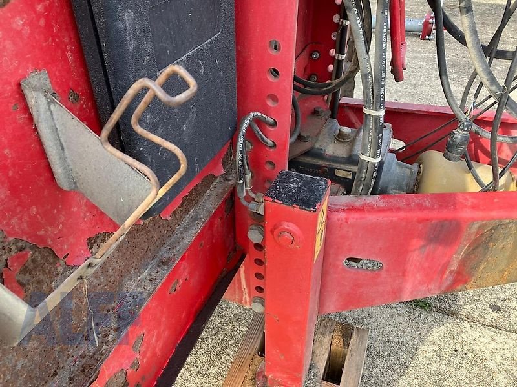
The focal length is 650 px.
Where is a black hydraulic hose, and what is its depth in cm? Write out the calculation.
Position in the image: (242, 146)
Edges: (239, 197), (255, 111)
Span in pixels = √((255 − 239)² + (197 − 111)²) = 87 px
Physical span ≈ 18.6 cm
Distance from the camera = focal length × physical span ÷ span in pixels = 650 × 18.6 ÷ 87 = 139.0 cm
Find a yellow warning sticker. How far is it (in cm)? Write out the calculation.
Position in the image: (321, 228)
Edges: (315, 261), (327, 197)
Span in pixels = √((327 − 315)² + (261 − 197)²) = 65 px
Physical span ≈ 13.7 cm
Distance from the camera = focal length × physical span ÷ span in pixels = 650 × 13.7 ÷ 65 = 137.0 cm
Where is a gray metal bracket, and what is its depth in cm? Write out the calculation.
Position in the image: (82, 154)
Edges: (21, 82), (131, 212)
Span in pixels = √((131 − 21)² + (212 − 82)²) = 170 px
Physical span ≈ 27.4 cm
Distance from the camera = focal length × physical span ÷ span in pixels = 650 × 27.4 ÷ 170 = 104.8 cm
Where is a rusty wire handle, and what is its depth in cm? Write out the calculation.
Position in the image: (149, 136)
Edges: (101, 258), (168, 66)
Span in pixels = √((168 − 101)² + (258 − 66)²) = 203 px
Physical span ≈ 29.4 cm
Distance from the camera = focal length × physical span ÷ span in pixels = 650 × 29.4 ÷ 203 = 94.1 cm
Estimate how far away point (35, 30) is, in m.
0.98
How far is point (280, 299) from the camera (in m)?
1.48
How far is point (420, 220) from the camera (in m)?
1.39
